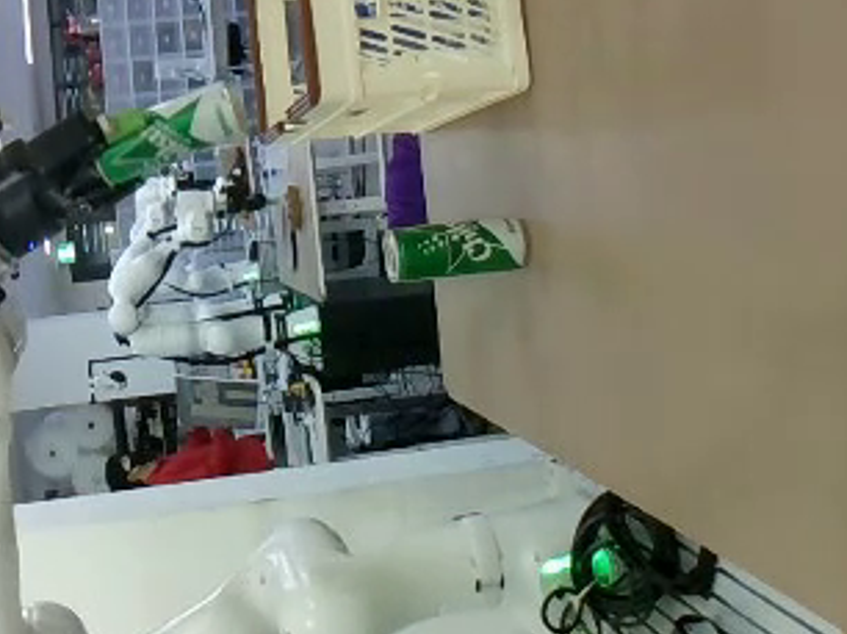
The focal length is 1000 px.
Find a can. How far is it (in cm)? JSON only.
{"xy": [469, 245], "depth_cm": 93.7}
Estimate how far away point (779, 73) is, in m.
0.515
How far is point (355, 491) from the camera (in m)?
2.170
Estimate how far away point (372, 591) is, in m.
1.076
